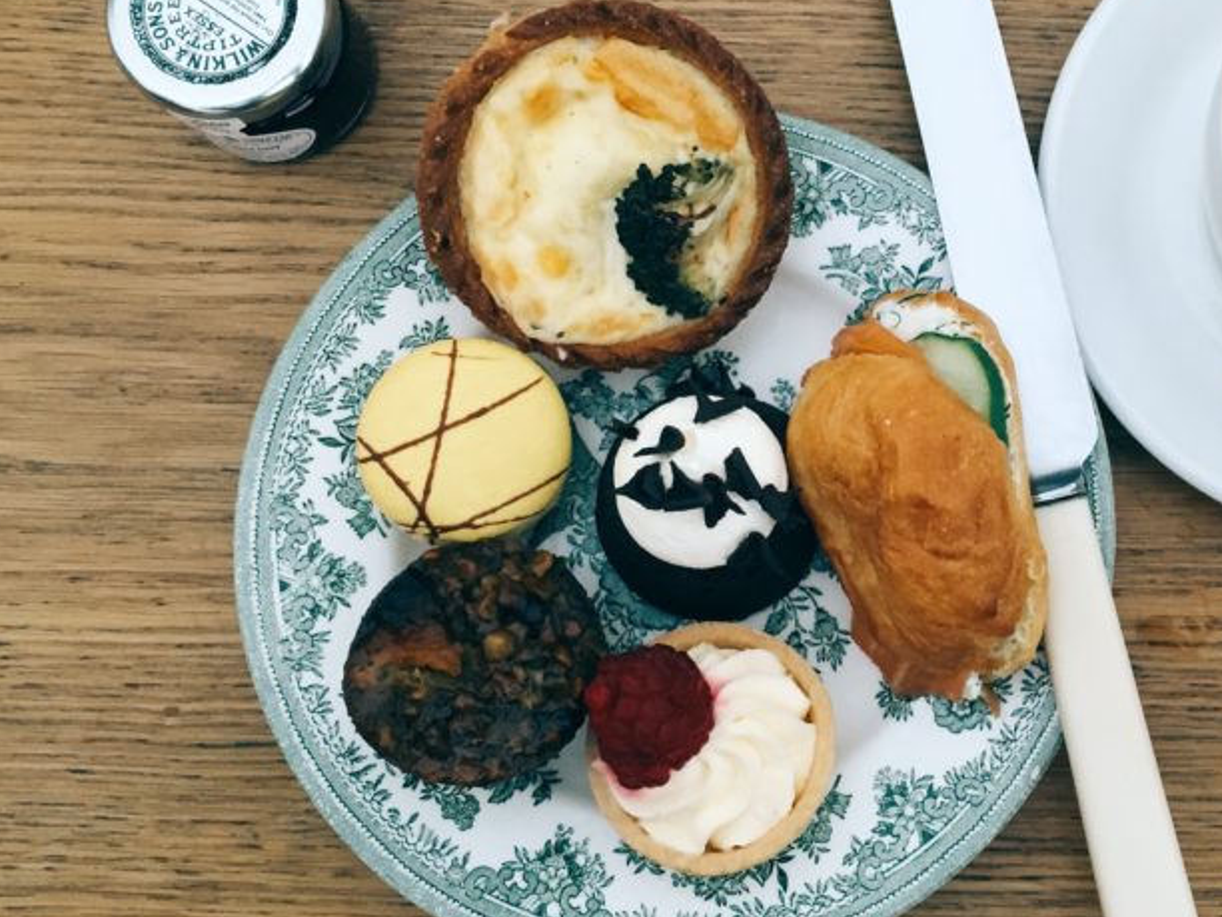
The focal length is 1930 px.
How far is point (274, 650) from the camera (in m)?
0.391
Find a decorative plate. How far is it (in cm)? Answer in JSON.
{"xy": [554, 818], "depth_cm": 39.5}
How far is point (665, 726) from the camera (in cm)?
36.8
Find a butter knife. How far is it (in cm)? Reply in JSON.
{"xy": [1047, 384], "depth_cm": 39.5}
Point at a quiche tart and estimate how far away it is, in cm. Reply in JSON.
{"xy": [608, 184], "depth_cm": 39.6}
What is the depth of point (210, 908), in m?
0.412
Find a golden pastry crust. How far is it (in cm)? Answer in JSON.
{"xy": [919, 512], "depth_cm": 37.5}
